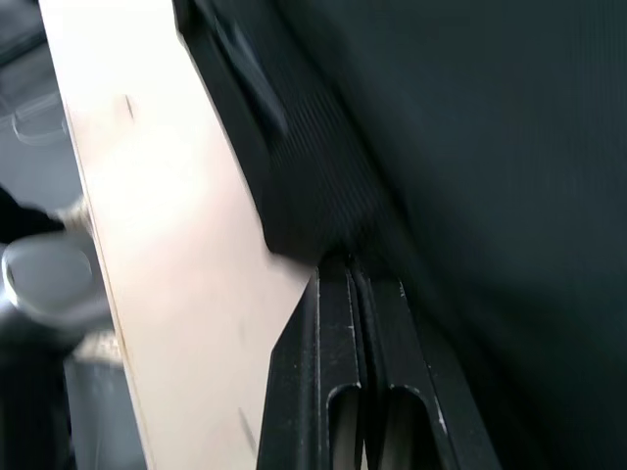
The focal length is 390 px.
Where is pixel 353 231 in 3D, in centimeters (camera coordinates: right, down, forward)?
(1.0, 0.0, 9.1)

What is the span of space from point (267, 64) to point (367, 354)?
96 millimetres

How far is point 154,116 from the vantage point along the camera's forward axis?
0.168 metres

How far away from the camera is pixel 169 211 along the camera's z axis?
0.477 feet

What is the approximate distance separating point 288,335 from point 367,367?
14 millimetres

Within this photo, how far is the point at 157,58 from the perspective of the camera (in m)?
0.179

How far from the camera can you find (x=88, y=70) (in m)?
0.188

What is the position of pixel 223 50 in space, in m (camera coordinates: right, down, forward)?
(-0.035, -0.071, 0.149)

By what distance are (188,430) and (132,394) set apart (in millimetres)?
22

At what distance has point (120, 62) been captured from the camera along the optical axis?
0.185m

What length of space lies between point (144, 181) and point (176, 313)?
0.061 meters

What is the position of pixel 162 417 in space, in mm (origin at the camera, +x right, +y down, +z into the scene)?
(-45, 55, 114)

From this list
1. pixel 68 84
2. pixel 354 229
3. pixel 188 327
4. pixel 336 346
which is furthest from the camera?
pixel 68 84

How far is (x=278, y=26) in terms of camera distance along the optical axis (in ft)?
0.394

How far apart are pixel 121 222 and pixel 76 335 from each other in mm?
220

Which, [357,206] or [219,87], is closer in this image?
[357,206]

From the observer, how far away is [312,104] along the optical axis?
4.11 inches

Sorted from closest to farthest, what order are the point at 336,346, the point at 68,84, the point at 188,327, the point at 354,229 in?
the point at 336,346 → the point at 354,229 → the point at 188,327 → the point at 68,84

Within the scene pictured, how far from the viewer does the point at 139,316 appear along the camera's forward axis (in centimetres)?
13.0

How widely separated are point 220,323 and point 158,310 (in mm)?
25

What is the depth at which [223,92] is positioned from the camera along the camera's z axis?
151 millimetres

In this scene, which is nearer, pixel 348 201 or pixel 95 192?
pixel 348 201
